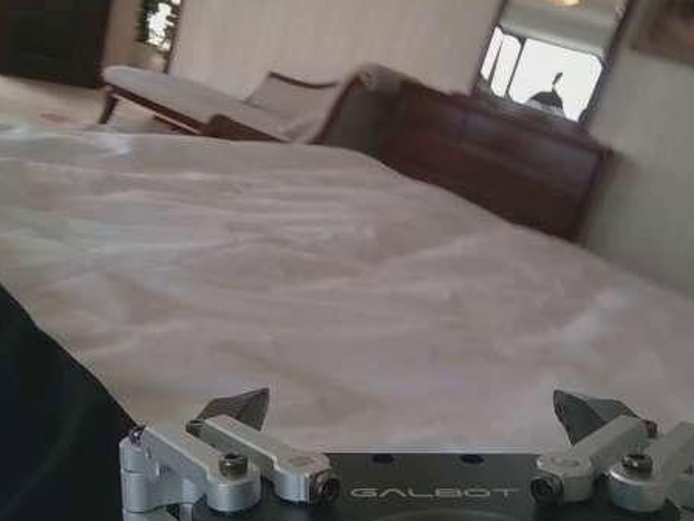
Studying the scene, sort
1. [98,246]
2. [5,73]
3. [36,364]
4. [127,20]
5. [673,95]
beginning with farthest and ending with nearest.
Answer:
[127,20], [5,73], [673,95], [98,246], [36,364]

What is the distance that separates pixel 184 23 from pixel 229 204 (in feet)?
13.300

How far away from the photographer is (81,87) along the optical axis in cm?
492.1

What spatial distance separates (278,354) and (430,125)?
2824mm

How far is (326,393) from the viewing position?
0.531 m

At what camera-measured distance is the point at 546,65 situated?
332.2 cm

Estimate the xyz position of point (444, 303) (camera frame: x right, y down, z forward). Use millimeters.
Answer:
(130, 58, 801)

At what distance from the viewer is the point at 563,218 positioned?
9.669 feet

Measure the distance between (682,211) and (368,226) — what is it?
272.2cm

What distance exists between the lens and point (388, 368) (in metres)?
0.596

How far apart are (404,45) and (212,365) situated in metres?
3.555

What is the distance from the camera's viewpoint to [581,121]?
10.687 feet

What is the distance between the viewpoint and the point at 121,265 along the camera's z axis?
0.629m

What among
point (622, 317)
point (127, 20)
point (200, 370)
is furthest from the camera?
point (127, 20)

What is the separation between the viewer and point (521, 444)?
0.533 metres

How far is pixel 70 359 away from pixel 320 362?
0.216 metres

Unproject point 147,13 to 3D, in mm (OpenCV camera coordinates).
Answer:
(-1759, -2193, 5460)

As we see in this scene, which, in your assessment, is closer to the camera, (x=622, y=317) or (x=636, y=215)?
(x=622, y=317)

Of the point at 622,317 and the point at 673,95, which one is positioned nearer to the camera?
the point at 622,317

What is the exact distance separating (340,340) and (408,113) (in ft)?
9.237

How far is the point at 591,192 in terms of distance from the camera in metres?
2.874

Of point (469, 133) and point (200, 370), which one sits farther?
point (469, 133)

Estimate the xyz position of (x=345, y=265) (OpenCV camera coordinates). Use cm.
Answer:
(-0.1, 0.7, 84.0)
